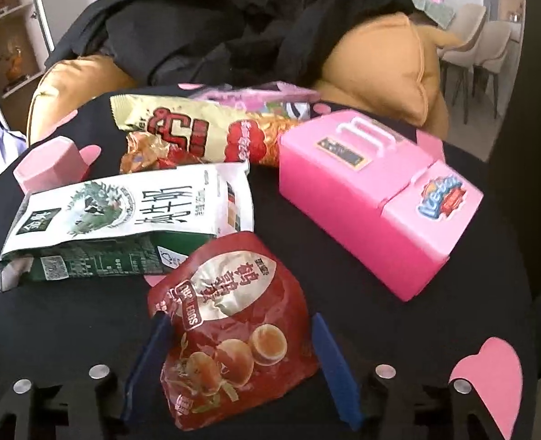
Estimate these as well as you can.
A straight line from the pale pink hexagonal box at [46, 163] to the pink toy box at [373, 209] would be 228 millimeters long.
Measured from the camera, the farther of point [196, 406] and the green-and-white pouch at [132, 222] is the green-and-white pouch at [132, 222].
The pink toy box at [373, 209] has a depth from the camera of 124 millimeters.
